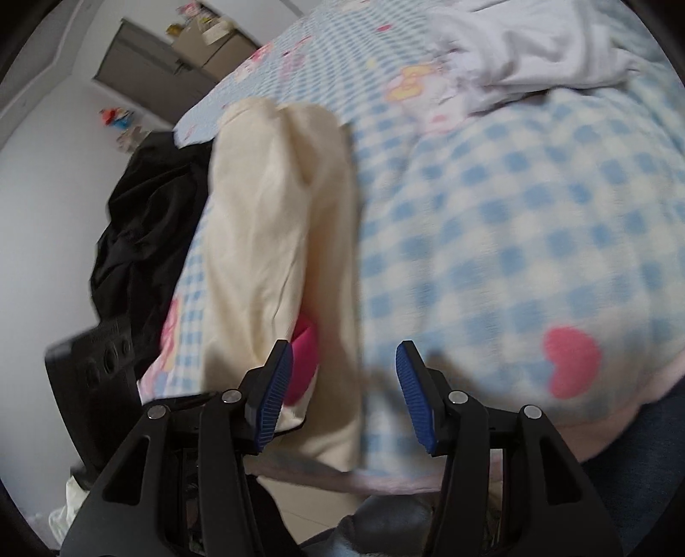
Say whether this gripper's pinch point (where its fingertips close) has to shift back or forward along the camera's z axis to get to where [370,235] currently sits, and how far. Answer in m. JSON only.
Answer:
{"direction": "forward", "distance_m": 0.051}

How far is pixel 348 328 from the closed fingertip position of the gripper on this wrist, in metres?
0.034

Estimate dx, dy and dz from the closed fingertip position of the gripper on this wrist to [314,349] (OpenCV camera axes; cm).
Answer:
(-1.7, 0.5, 2.4)

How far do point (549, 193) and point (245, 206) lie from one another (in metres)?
0.208

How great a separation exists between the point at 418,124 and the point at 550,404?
0.225 metres

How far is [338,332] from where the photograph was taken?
163 millimetres

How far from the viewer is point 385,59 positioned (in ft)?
0.852

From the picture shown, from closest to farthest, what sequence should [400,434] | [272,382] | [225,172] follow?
[272,382], [400,434], [225,172]

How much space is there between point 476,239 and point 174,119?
3.474 m

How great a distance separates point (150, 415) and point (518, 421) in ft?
0.394

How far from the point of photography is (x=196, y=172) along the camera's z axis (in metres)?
0.416

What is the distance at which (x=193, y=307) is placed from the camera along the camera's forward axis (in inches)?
12.36

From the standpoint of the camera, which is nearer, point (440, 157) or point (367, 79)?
point (440, 157)

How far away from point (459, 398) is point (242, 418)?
2.81 inches

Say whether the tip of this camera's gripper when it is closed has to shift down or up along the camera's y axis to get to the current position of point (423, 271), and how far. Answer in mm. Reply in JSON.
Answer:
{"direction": "up", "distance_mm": 42}

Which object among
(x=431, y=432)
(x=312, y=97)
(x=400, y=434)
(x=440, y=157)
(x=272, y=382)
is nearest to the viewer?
(x=431, y=432)

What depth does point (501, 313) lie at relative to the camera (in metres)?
0.112

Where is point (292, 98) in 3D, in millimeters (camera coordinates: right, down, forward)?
(-85, -316, 373)

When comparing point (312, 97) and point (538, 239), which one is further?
point (312, 97)

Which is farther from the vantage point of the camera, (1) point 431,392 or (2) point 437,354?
(2) point 437,354

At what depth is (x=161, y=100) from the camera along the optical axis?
74.79 inches

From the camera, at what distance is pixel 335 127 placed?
22.3 cm

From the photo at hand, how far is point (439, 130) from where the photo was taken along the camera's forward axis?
0.175 meters

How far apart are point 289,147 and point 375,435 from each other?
0.210 metres

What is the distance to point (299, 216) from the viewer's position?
0.545ft

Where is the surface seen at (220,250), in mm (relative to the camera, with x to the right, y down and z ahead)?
(-101, -25, 203)

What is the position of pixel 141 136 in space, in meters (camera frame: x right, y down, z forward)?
(-2.052, -1.485, 1.803)
